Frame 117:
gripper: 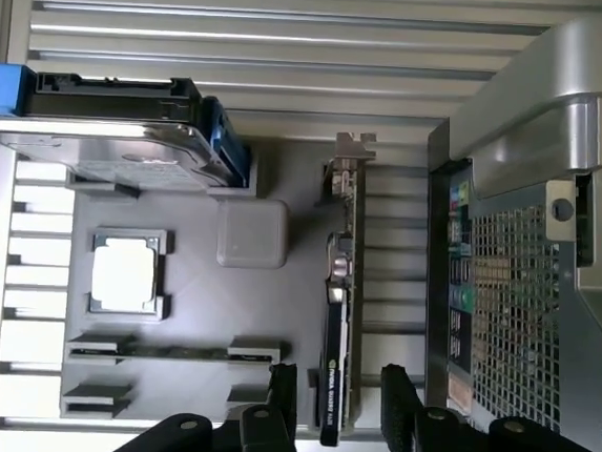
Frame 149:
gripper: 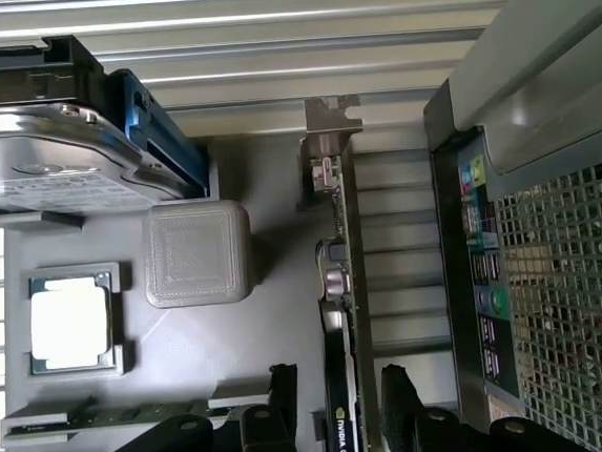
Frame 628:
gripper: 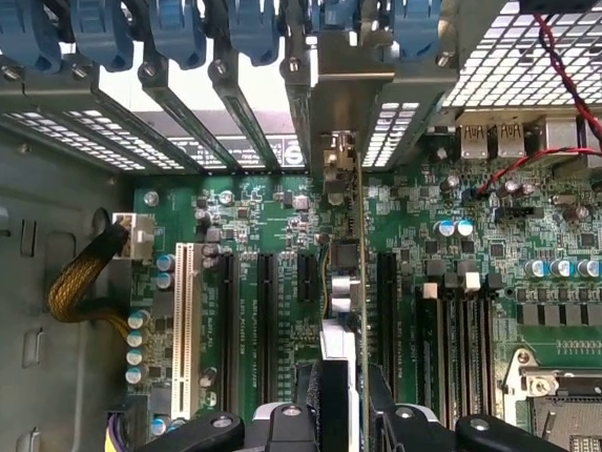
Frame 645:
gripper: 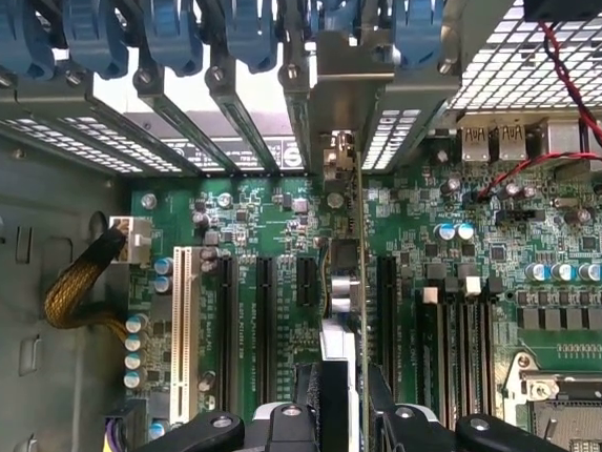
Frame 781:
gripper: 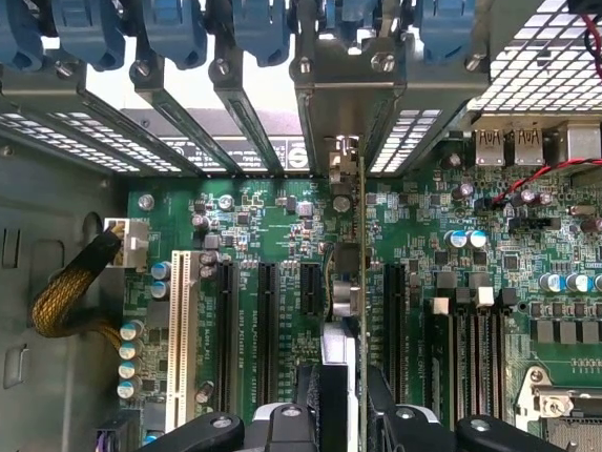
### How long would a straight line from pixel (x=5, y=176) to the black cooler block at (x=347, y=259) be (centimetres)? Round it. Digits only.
12

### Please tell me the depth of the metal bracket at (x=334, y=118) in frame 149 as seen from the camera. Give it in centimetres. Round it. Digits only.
14

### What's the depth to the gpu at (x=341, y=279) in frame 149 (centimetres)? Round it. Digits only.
18

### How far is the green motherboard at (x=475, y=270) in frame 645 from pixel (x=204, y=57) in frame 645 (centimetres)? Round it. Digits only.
16

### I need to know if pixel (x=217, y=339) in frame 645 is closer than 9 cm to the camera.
no

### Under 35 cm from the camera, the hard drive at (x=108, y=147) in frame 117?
yes

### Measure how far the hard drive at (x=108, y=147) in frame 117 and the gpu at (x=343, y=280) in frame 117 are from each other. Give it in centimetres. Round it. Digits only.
14

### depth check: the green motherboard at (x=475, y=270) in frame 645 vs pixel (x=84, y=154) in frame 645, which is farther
green motherboard at (x=475, y=270) in frame 645

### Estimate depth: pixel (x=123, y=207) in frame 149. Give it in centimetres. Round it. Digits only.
23

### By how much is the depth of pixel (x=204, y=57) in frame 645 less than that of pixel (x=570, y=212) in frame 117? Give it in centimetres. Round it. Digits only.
5

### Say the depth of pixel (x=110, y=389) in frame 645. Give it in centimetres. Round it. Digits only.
22

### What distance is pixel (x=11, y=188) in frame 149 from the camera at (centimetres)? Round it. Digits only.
17

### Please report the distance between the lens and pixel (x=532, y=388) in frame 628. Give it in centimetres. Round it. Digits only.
20

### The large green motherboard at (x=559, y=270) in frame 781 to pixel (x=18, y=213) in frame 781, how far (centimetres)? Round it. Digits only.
24

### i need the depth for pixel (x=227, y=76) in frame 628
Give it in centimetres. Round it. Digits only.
12

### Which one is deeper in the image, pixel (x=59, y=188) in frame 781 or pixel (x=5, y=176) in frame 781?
pixel (x=59, y=188) in frame 781

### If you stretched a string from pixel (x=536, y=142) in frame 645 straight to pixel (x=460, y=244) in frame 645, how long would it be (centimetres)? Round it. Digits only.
6

